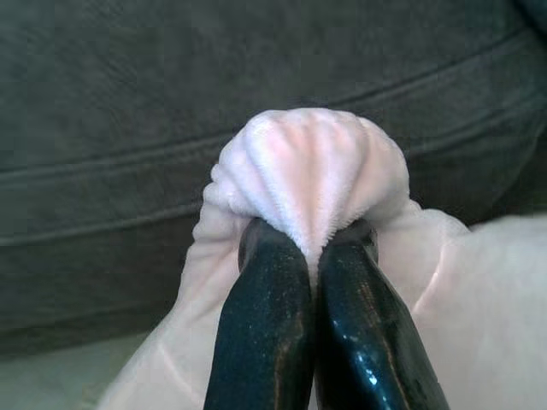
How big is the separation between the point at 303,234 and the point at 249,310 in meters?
0.022

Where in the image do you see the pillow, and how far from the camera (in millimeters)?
[313,166], 85 millimeters

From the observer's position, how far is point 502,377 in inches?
3.94

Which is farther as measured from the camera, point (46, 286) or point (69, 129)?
point (46, 286)

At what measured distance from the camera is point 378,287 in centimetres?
6.3

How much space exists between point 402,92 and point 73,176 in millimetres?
172

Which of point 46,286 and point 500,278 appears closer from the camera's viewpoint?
point 500,278

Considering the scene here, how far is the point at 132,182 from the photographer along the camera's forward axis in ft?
0.578

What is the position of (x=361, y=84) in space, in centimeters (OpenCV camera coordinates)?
(4.3, -5.9, 17.5)

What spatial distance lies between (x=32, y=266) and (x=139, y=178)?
0.088 m

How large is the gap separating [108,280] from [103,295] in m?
0.019

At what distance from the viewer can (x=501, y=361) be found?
3.99 inches

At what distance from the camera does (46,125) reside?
6.39 inches

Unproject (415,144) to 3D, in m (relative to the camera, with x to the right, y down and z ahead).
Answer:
(0.077, -0.031, 0.190)

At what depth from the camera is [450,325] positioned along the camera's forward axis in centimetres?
10.7

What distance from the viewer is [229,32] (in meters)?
0.169

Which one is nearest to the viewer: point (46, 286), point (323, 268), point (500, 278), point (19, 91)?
point (323, 268)

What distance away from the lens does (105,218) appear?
7.26 inches
